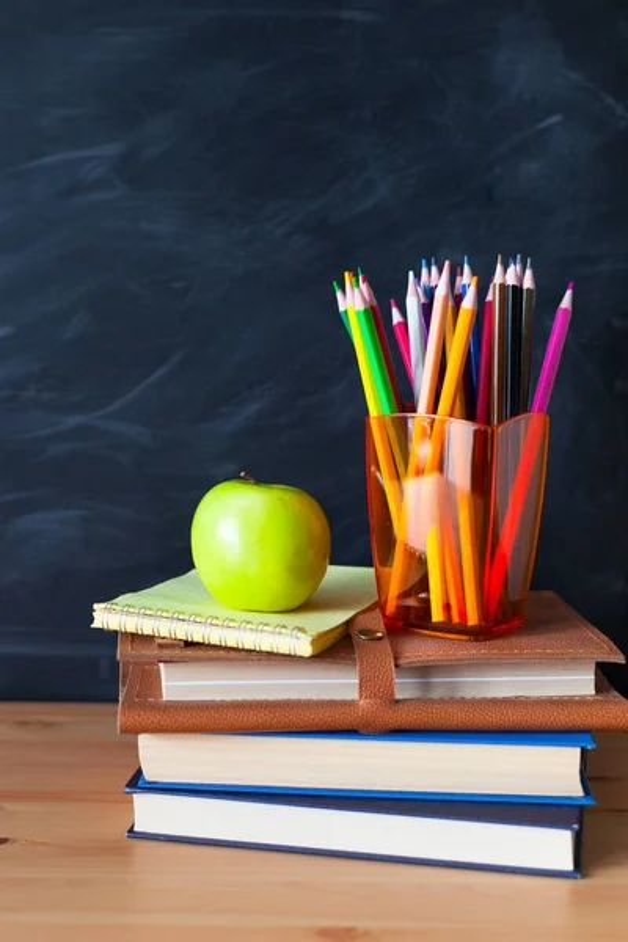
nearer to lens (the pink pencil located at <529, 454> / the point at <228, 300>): the pink pencil located at <529, 454>
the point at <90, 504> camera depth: 36 in
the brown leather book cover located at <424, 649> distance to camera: 28 in
